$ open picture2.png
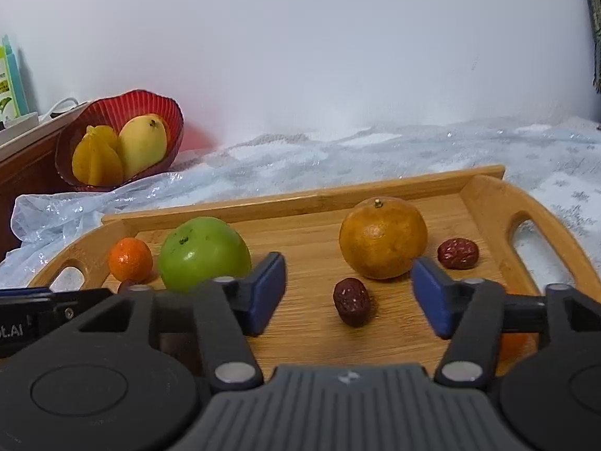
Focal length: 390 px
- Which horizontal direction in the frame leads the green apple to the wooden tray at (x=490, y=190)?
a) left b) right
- b
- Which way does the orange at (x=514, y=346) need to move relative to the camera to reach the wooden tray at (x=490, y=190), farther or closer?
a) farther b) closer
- a
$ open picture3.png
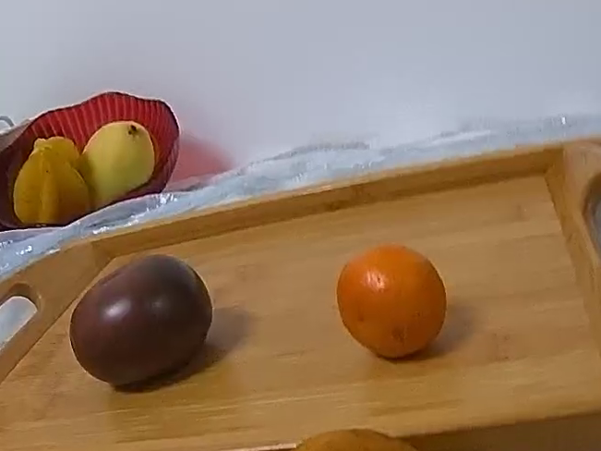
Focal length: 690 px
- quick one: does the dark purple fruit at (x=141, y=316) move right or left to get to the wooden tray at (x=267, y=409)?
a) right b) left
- a
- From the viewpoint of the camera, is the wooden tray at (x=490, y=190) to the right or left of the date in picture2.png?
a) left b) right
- b
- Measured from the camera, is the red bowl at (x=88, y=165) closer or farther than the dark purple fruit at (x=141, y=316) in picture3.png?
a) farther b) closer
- a
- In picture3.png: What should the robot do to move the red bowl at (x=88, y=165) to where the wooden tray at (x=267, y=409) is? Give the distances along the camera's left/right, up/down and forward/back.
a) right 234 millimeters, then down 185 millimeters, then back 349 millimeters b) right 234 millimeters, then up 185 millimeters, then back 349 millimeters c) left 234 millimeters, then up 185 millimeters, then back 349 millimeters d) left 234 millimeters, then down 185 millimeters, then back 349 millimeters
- a
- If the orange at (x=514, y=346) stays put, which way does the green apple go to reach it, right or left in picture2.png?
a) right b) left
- a
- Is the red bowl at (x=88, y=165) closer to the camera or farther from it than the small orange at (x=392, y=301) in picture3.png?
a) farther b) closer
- a
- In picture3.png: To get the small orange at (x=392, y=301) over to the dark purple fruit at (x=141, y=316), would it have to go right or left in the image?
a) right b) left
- b
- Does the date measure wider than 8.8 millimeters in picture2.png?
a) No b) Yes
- b
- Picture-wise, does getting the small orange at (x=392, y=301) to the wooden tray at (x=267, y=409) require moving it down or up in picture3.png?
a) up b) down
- b
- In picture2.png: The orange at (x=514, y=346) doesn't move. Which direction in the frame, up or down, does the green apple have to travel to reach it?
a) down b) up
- a
